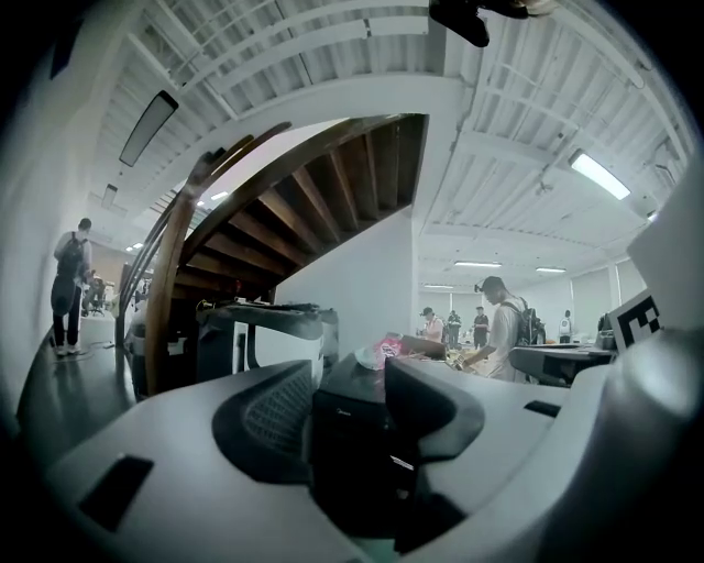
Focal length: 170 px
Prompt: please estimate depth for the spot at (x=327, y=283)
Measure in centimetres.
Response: 227.0 cm

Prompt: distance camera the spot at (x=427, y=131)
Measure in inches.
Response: 40.8 in

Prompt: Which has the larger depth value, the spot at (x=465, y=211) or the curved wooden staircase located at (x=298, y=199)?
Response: The spot at (x=465, y=211)

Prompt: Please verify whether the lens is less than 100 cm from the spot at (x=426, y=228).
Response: No

